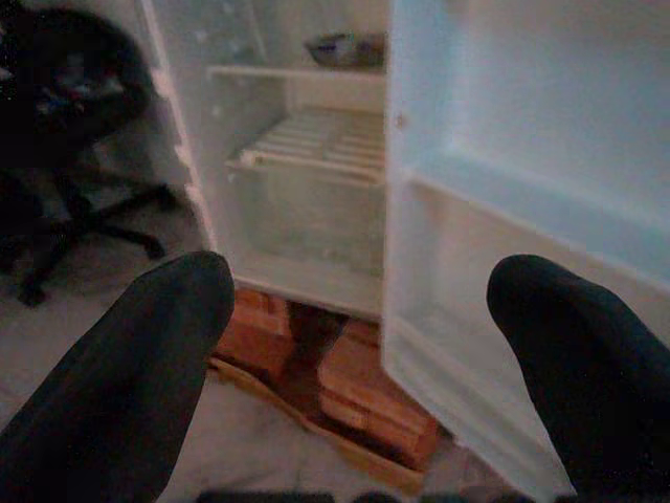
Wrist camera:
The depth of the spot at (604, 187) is 14 in.
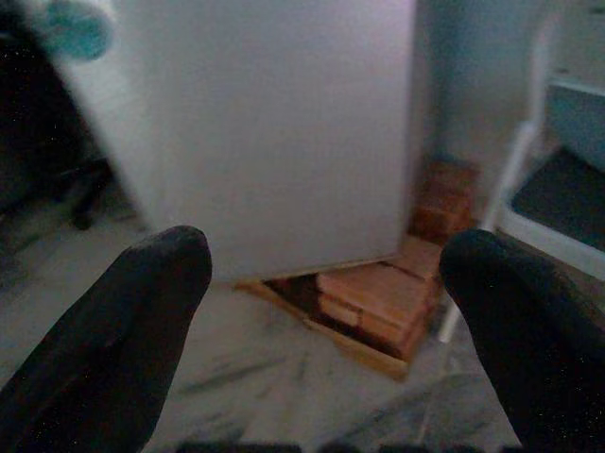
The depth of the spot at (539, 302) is 3 in.
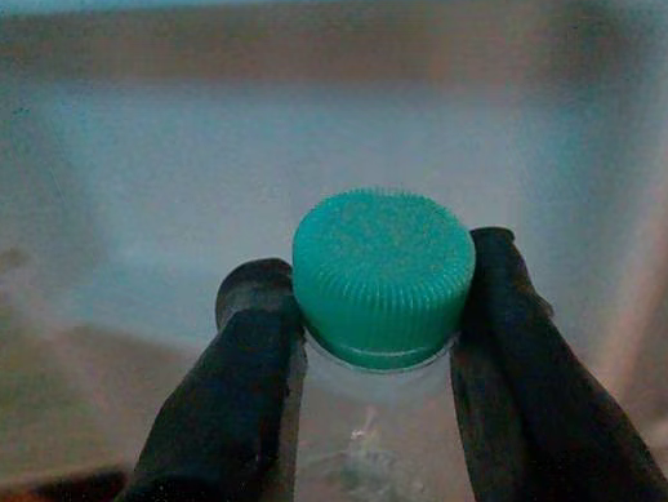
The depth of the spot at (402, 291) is 3 in.
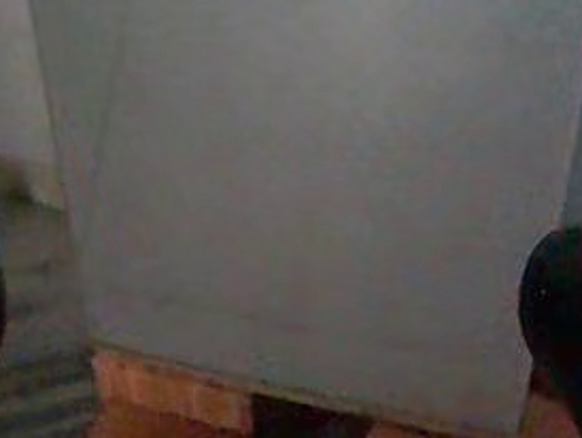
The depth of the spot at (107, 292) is 37 in.
